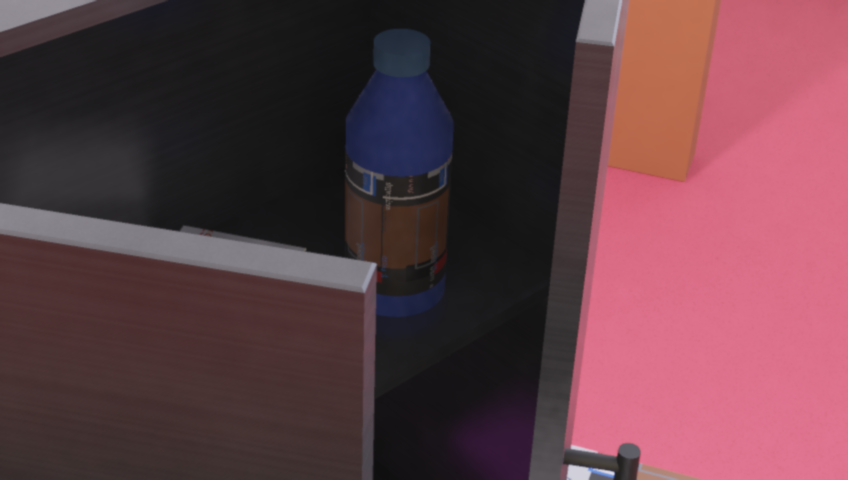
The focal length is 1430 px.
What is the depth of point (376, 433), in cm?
110.8
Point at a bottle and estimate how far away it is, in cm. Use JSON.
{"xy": [400, 176], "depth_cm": 77.3}
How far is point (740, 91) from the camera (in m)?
2.872
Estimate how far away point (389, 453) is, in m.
1.105
